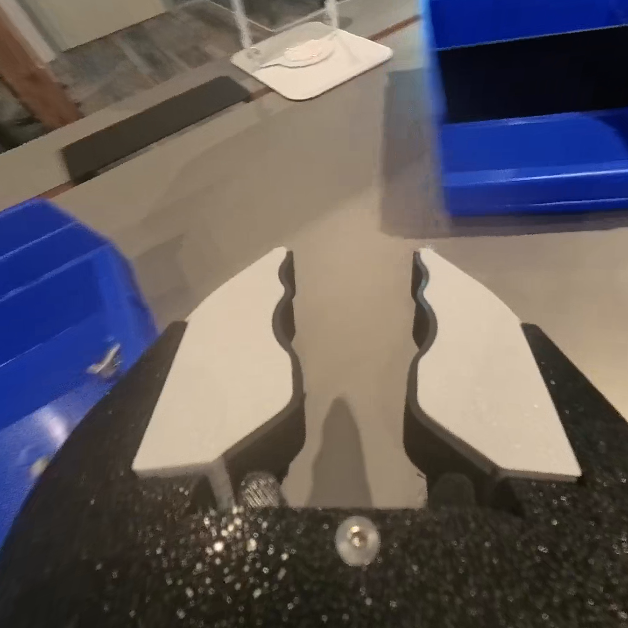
> Identify whichever of pixel (9,514) and pixel (315,502) lies farther from the camera.
pixel (9,514)
> If I drew a straight line from pixel (376,614) to pixel (291,204), how long would it be?
Just about 347 mm.
> Which one is deeper in the image, pixel (75,391) or pixel (291,204)?
Farther: pixel (291,204)
> What's the depth to pixel (303,469)?
Depth: 231 mm.
> Pixel (353,345): less than 600 mm from camera?
yes
> Give the 3D distance separating pixel (315,502) and pixel (353,345).
About 97 mm apart.
